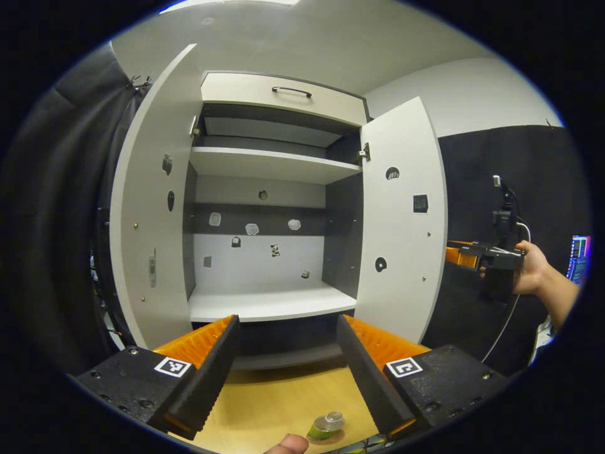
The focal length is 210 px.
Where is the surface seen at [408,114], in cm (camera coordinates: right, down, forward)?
(25.3, -30.0, 35.6)

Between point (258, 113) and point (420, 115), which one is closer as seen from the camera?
point (420, 115)

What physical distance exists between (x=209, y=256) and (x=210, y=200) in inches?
8.36

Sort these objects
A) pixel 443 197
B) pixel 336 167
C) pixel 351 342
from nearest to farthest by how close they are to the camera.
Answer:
pixel 351 342 < pixel 443 197 < pixel 336 167

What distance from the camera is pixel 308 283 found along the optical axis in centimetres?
72.4

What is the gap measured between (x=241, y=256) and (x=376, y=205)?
0.466 meters

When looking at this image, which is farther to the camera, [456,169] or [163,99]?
[456,169]

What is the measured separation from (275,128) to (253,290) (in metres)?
0.609

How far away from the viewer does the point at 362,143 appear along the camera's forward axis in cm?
52.9

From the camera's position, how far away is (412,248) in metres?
0.369

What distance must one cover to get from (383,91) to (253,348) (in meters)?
2.433

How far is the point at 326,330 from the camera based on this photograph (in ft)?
2.159

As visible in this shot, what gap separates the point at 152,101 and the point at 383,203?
49.6 centimetres

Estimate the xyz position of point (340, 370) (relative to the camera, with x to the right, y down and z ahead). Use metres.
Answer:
(0.152, 0.597, 0.556)

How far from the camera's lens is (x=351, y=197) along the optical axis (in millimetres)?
614

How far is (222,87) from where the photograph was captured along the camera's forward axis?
38.0 centimetres

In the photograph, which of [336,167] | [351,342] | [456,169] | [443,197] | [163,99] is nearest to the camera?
[351,342]

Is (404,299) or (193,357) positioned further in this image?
(404,299)

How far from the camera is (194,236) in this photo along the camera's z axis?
0.597m

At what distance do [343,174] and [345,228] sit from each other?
0.645 ft

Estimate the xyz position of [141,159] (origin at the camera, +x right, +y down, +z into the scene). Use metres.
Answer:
(-0.172, -0.085, 0.154)

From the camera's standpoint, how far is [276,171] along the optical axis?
0.597 m

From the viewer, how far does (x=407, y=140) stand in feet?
1.230
